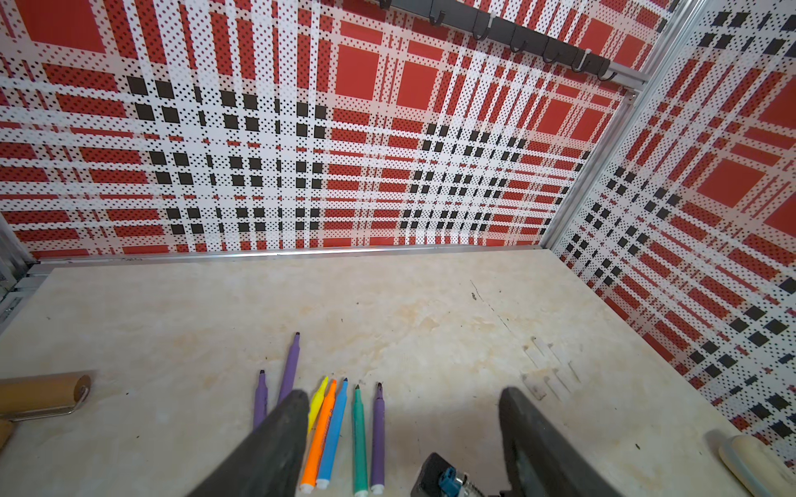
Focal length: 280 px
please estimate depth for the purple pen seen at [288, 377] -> 0.391 metres
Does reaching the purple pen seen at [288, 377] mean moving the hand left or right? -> left
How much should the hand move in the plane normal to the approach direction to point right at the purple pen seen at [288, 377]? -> left: 0.159 metres / down: 0.242 metres
